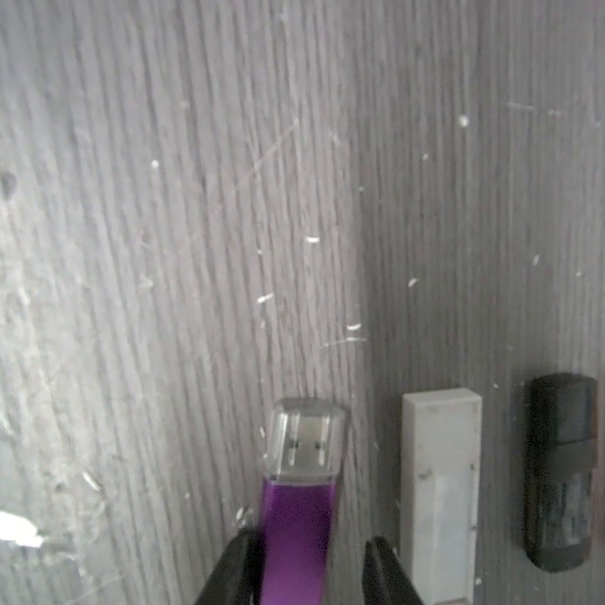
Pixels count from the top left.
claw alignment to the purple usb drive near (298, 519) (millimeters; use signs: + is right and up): [-5, 12]
